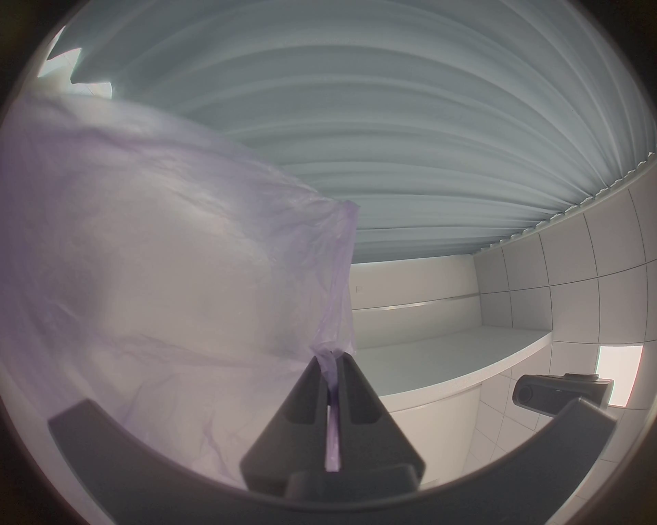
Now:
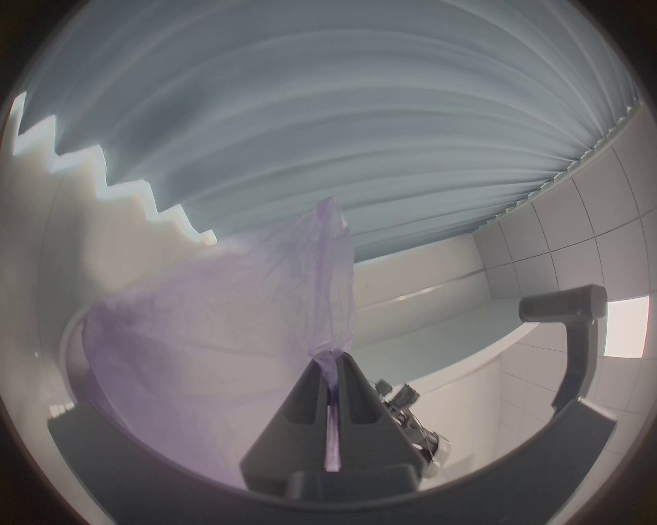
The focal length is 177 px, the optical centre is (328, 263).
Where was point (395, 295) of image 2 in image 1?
[384, 304]
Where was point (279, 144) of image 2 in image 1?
[279, 104]
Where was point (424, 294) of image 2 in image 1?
[413, 308]
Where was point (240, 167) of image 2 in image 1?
[235, 121]
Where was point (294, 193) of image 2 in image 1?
[289, 164]
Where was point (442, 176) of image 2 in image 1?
[451, 178]
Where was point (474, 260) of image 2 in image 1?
[470, 283]
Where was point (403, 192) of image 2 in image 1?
[408, 188]
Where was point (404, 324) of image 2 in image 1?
[388, 336]
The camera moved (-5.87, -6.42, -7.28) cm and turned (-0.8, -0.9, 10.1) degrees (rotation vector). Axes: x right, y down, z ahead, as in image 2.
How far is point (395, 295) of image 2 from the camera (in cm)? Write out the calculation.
Match in image 1: (384, 304)
Lens distortion: small
Corrected for the turn = (384, 304) rotated by (0.8, 0.9, -10.1) degrees = (393, 291)
Shift in y = 291 − 295 = -4 px, too small to triangulate
Depth ≈ 211.3 cm
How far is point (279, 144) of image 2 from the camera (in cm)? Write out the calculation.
Match in image 1: (279, 104)
Lens distortion: too large to triangulate
Depth ≈ 42.9 cm
